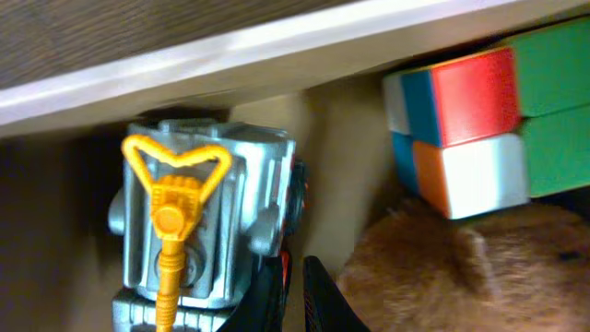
(1) Panning which way, left or right, would be sensible if you want the brown plush toy centred in the shot?
Solution: right
(2) Which half of the picture would contain the brown plush toy, right or left, after a flip that keeps the top and bottom edges where they are?
Solution: left
